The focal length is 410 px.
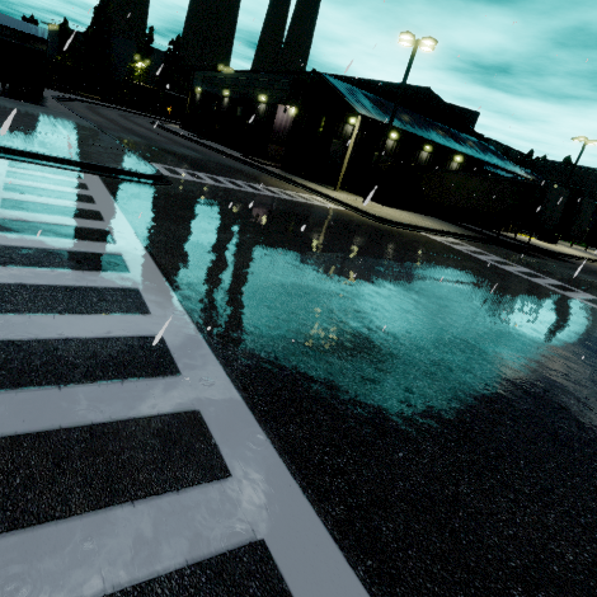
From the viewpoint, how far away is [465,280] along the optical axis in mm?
13650

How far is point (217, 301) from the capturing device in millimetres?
6518

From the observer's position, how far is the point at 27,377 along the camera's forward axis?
3.79 metres

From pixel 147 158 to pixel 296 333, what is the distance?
55.9ft

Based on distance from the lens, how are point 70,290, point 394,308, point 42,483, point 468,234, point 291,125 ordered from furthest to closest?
point 291,125 > point 468,234 > point 394,308 > point 70,290 > point 42,483

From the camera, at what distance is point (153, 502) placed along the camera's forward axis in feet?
10.1

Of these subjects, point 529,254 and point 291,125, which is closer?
point 529,254

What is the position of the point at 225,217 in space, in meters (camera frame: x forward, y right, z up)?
(12.18, -2.24, 2.51)

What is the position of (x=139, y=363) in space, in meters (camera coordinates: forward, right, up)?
(4.47, -1.74, -0.69)

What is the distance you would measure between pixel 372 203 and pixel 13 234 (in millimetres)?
23625

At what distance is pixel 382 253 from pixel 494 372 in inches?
290

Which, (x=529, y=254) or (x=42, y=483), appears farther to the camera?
(x=529, y=254)

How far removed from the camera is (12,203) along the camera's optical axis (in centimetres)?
794

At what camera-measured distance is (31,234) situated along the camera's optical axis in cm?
682

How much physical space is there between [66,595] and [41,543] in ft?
1.23

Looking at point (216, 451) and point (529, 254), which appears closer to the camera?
point (216, 451)

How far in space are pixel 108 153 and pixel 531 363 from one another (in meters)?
16.2

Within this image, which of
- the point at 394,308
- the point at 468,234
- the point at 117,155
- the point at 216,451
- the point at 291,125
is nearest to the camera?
the point at 216,451

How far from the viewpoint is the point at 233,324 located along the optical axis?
5.96 metres

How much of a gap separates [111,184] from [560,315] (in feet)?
46.8

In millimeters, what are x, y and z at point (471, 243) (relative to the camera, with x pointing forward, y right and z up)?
(24281, 10290, 3401)

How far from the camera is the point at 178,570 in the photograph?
2713 millimetres

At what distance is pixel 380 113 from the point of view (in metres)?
29.1
